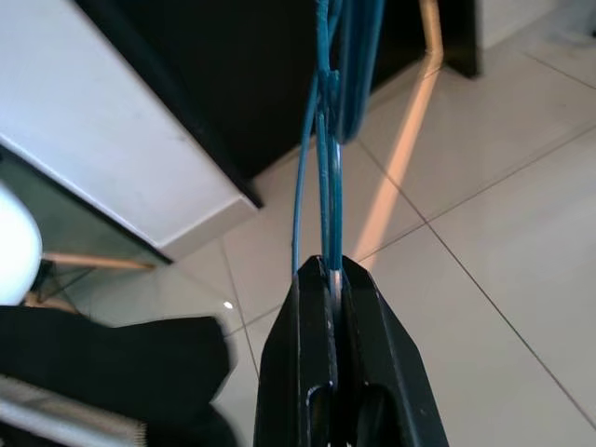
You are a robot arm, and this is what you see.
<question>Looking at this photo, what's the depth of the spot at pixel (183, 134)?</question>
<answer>37 inches.</answer>
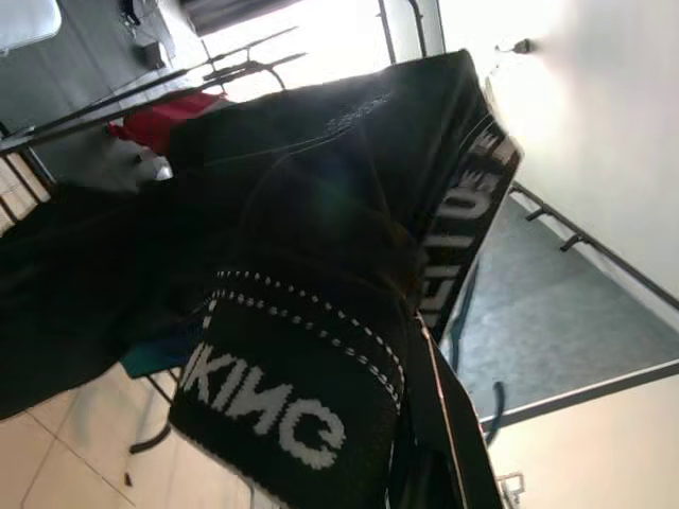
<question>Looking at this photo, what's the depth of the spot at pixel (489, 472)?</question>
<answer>3 inches.</answer>
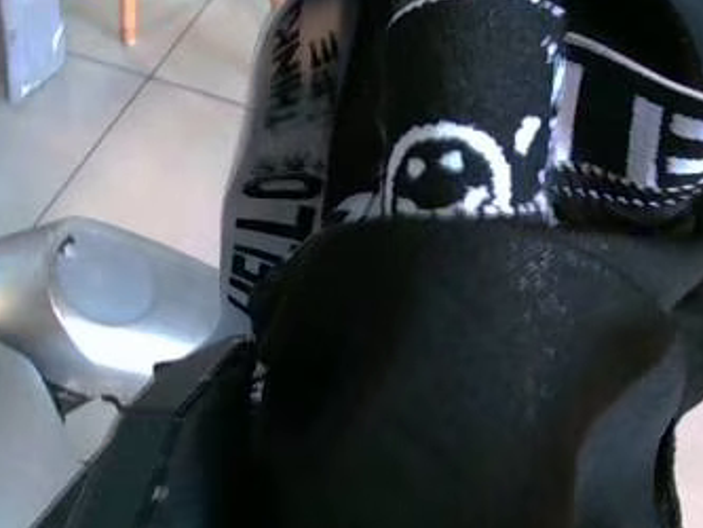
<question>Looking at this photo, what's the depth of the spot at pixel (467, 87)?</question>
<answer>4 inches.</answer>
